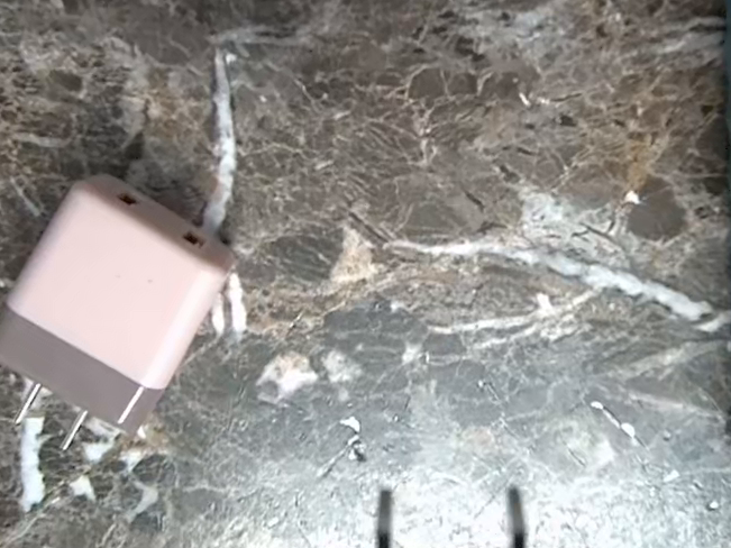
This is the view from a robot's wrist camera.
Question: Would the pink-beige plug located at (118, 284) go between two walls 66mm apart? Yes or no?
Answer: Yes.

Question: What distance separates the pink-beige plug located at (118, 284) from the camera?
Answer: Approx. 176mm.

